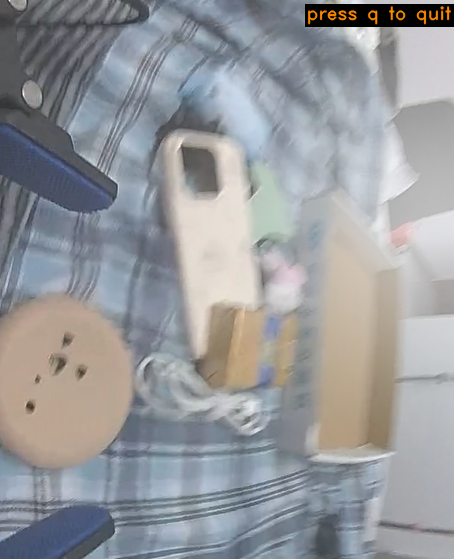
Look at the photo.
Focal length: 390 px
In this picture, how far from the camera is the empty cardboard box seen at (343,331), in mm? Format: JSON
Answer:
{"estimate_mm": 401}
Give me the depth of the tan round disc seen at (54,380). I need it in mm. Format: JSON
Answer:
{"estimate_mm": 159}
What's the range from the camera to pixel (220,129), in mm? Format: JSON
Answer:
{"estimate_mm": 277}
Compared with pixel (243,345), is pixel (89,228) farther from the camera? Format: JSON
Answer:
{"estimate": false}
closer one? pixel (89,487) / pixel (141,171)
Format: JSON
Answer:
{"estimate": "pixel (89,487)"}
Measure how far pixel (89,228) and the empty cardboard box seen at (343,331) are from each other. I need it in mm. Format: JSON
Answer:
{"estimate_mm": 295}
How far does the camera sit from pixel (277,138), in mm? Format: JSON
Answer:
{"estimate_mm": 373}
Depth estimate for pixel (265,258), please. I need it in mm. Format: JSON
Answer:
{"estimate_mm": 307}
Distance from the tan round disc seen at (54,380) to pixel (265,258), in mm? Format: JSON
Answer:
{"estimate_mm": 193}
